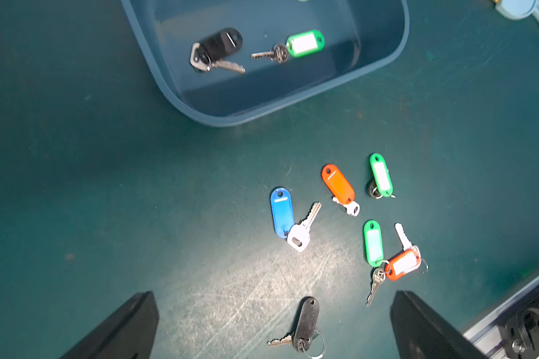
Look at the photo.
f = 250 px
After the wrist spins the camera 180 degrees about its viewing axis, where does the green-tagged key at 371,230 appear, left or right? Left.
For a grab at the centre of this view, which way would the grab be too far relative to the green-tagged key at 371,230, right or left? Left.
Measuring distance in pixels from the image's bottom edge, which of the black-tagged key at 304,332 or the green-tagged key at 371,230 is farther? The green-tagged key.
